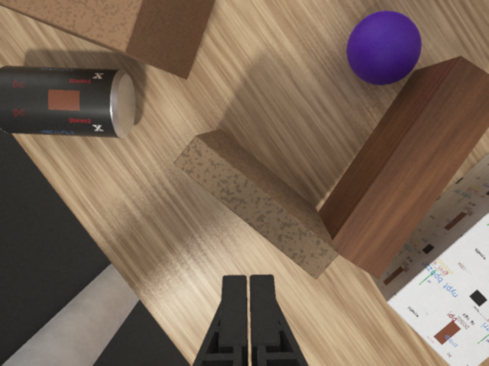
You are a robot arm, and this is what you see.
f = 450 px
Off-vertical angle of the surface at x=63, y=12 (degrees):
90 degrees
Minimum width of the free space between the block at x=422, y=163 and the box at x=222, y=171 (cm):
0.5 cm
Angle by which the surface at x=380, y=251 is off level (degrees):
0 degrees
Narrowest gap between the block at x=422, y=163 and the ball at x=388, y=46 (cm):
0.9 cm
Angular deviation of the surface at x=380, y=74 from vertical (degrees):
37 degrees
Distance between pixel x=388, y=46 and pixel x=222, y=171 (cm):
19.3 cm
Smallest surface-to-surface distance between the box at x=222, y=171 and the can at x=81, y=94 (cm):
7.5 cm
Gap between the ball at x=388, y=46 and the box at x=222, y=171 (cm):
12.4 cm
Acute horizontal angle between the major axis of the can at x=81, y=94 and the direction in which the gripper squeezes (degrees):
3 degrees
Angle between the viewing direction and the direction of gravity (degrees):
9 degrees
